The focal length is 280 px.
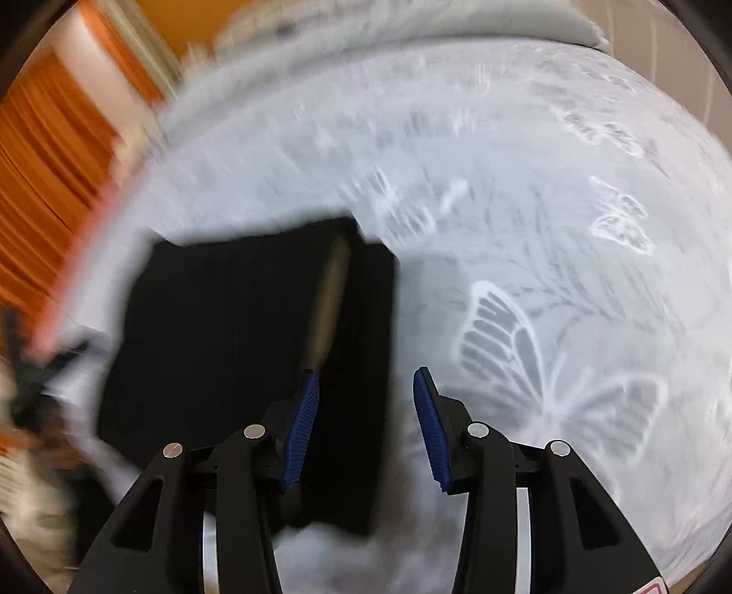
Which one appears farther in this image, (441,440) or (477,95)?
(477,95)

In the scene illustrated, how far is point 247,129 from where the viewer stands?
37.9 cm

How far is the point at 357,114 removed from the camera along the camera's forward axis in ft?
0.949

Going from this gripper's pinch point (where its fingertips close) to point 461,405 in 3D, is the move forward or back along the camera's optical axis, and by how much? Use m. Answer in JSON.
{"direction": "back", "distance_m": 0.038}

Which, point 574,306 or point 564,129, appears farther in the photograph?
point 564,129

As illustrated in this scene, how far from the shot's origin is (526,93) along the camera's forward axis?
238 millimetres

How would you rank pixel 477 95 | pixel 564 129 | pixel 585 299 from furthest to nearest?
pixel 477 95 → pixel 564 129 → pixel 585 299

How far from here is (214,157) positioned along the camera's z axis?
36.8 cm

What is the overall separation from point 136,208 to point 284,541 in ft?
2.126

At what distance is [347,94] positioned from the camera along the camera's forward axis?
33.5 centimetres

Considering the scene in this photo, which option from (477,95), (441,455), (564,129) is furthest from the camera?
(477,95)

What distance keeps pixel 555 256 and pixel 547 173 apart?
0.086m

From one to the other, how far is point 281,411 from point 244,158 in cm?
35.8

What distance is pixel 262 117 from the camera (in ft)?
1.278

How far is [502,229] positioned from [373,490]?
17.5 cm

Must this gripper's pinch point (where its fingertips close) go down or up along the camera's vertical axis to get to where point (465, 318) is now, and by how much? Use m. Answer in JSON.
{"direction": "up", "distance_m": 0.030}

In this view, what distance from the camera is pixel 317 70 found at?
46.4 cm

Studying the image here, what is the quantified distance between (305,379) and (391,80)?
17.02 inches

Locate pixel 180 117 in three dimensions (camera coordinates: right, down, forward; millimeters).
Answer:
(-759, -768, 760)

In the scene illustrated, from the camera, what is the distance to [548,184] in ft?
0.568

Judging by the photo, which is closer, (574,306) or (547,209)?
(574,306)

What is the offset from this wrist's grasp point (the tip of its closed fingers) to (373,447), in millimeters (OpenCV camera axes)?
(1, 36, 4)

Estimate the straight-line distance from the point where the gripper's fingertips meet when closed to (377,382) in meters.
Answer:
0.018

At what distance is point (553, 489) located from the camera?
5.0cm

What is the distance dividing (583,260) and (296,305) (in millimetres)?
178

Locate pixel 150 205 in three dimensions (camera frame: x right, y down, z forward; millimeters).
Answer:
(-410, -192, 391)

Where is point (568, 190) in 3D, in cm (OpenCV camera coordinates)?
(15.5, -9.0, 16.6)
